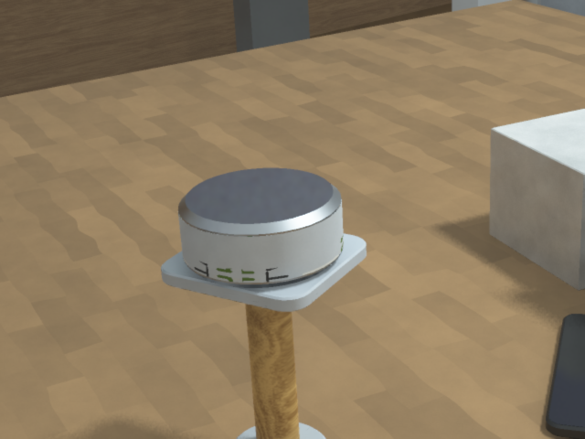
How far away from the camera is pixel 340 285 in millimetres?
857

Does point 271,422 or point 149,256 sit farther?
point 149,256

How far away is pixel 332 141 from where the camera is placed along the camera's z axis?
115.9cm

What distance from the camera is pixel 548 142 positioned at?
85.3 centimetres

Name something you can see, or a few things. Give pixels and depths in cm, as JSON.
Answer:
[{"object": "can", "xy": [261, 227], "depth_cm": 55.5}]

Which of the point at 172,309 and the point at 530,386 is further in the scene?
the point at 172,309

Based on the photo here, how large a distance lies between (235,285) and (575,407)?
0.23 metres

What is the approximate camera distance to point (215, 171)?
3.602ft

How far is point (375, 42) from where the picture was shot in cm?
151.1

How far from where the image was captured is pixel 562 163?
31.98 inches

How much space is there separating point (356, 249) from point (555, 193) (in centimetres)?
27.5

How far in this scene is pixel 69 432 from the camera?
0.70m

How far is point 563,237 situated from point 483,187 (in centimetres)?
19.7

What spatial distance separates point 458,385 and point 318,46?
0.86 meters

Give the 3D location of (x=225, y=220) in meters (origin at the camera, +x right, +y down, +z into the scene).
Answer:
(-0.033, 0.001, 0.561)

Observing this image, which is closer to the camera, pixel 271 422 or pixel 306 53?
pixel 271 422

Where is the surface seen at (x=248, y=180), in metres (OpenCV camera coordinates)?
(-0.024, -0.021, 0.610)

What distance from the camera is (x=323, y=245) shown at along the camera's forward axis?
571mm
